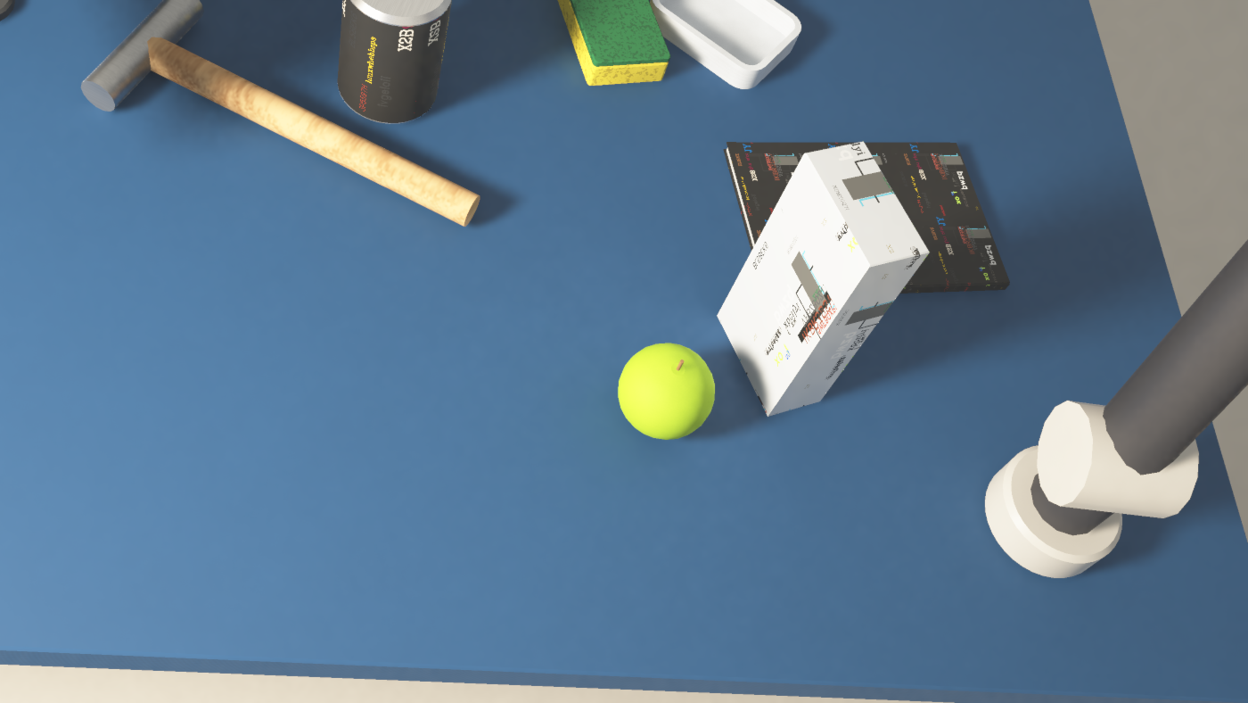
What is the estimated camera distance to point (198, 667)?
0.77 metres

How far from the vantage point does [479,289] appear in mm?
922

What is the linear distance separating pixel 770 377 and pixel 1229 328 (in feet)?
0.97

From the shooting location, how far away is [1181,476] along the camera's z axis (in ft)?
2.69

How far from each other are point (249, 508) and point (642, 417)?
0.25m

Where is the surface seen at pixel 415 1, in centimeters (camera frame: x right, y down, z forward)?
(-14.2, -23.9, 89.8)

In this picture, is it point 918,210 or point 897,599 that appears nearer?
point 897,599

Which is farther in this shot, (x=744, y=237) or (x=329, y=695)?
(x=329, y=695)

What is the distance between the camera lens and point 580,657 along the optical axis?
0.80 meters

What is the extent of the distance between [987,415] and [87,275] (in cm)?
63.4

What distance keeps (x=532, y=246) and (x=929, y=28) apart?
0.46 metres

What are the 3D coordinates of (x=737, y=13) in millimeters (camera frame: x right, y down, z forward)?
(97, -287, 1121)

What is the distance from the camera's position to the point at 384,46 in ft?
2.97

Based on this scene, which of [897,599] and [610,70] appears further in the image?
[610,70]

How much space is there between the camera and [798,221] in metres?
0.83

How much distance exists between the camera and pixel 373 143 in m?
0.94

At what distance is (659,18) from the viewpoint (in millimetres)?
1080
